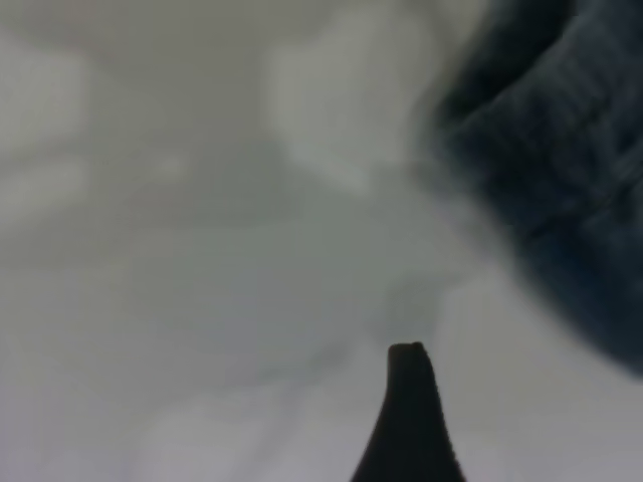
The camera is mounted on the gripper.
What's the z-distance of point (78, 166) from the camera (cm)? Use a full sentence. Looking through the camera, point (78, 166) is about 15.0 cm away.
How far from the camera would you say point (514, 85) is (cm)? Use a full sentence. From the viewpoint of this photo, point (514, 85) is 17.6 cm away.
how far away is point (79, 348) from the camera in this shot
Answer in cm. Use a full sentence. From the lens, point (79, 348) is about 15.7 cm away.
